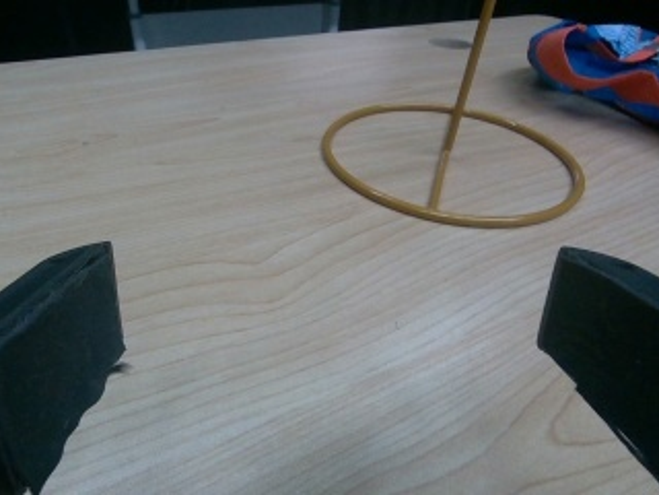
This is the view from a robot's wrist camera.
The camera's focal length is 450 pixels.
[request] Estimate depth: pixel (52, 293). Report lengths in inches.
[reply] 2.6 in
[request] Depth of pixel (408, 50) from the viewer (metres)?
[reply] 0.497 m
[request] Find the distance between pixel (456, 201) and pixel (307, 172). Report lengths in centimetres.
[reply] 8.7 cm
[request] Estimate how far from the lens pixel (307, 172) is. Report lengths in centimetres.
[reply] 27.0 cm
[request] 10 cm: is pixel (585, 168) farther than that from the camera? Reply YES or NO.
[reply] YES
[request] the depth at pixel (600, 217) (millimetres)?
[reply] 254 mm
